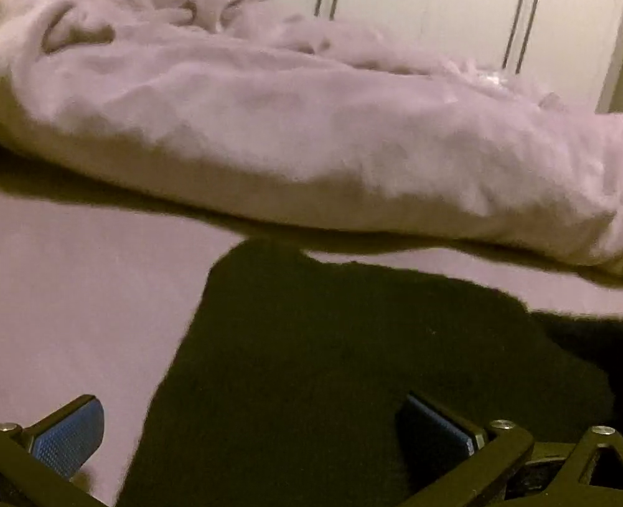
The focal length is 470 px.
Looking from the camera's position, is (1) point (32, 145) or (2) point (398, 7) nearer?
(1) point (32, 145)

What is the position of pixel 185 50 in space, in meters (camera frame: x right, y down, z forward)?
(-0.102, -0.174, 0.360)

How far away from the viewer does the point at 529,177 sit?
34.2 cm

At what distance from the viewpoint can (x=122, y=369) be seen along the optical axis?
19.4cm

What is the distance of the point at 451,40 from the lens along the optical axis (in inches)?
66.85

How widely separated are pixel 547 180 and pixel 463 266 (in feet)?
0.343

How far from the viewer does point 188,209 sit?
13.23 inches

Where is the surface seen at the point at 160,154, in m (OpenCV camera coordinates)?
(-0.101, -0.069, 0.302)

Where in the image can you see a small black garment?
(312, 360)

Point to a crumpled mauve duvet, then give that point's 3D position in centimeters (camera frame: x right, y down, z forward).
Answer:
[312, 124], at (0.2, -9.2, 32.5)

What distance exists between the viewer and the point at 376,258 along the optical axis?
0.338m

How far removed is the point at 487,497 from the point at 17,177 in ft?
1.296

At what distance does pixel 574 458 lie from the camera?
7.7 centimetres

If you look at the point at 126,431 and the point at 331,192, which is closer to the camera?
the point at 126,431

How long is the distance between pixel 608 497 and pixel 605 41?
2123 millimetres

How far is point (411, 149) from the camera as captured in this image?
331 millimetres

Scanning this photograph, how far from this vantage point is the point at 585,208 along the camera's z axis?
35.2 cm

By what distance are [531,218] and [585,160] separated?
0.294 feet

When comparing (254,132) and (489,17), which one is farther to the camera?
(489,17)
